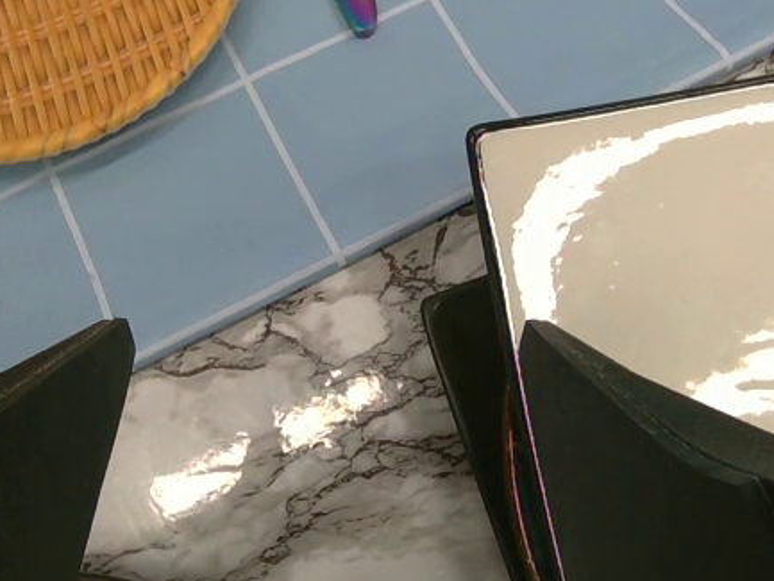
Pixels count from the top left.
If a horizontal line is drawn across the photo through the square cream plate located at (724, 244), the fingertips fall below it.
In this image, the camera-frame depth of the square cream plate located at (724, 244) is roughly 200 millimeters.
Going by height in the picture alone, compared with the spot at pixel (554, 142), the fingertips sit lower.
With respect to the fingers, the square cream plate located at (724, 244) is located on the right.
